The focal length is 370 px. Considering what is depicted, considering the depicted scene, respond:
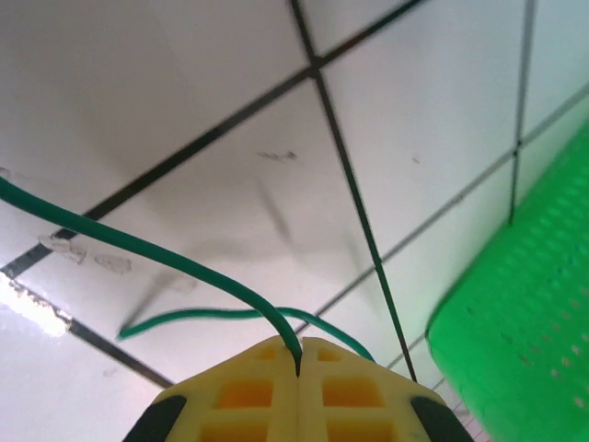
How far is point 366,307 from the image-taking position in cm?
18.6

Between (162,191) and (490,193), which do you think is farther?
(490,193)

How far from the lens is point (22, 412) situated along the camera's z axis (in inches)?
4.30

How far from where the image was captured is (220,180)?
108 millimetres

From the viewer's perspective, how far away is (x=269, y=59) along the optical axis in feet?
0.322

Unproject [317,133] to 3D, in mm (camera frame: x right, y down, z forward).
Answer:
(8, -29, 118)

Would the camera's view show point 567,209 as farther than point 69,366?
Yes

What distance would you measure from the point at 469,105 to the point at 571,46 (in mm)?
71

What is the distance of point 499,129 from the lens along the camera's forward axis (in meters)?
0.174

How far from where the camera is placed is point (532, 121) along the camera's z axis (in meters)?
0.186

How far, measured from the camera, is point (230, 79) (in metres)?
0.095

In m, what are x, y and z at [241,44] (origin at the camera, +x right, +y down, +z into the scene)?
(-0.013, -0.046, 0.093)

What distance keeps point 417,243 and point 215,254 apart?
0.354 feet

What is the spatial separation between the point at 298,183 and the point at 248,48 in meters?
0.046

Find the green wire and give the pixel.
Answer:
(182, 261)

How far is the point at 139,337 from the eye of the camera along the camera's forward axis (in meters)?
0.119

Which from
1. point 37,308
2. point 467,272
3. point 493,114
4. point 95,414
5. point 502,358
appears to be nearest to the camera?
point 37,308
